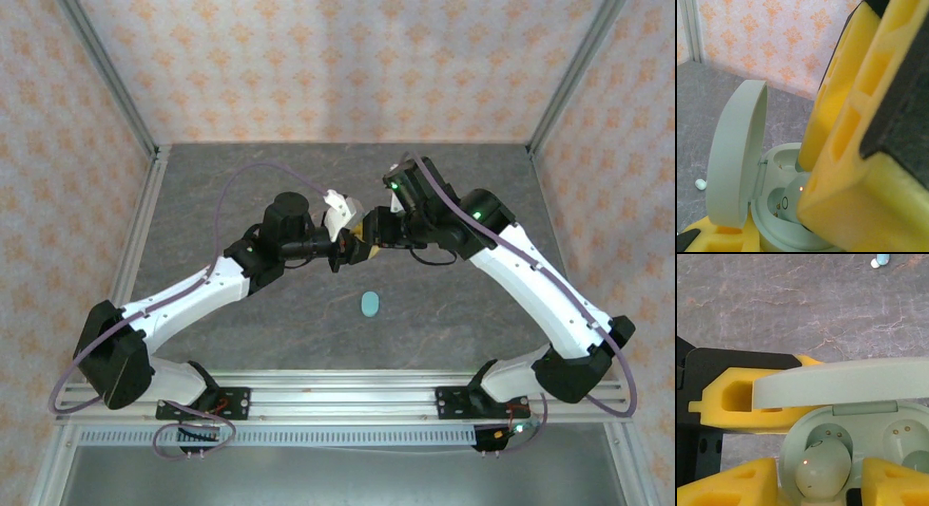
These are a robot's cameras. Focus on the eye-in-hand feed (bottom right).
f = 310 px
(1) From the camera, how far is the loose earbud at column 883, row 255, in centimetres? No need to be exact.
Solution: 37
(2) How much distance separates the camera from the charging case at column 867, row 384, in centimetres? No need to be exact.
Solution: 7
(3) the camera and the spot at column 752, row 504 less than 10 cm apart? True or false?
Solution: True.
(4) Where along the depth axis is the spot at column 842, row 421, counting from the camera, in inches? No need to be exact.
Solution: 4
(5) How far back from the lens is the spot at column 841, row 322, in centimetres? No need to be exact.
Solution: 41
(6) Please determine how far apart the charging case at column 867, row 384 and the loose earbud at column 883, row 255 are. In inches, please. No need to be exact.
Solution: 14
